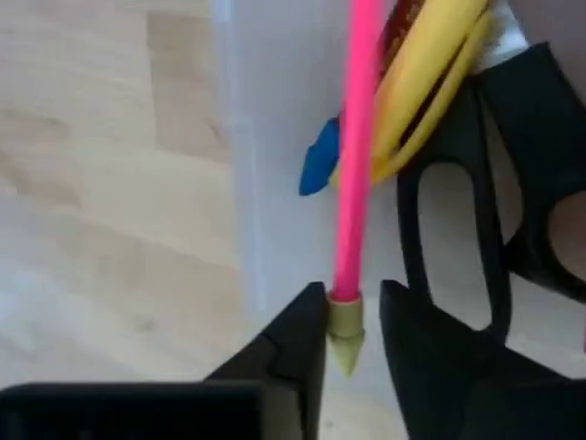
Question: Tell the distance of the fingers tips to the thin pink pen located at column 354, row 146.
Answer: approx. 0.046 m

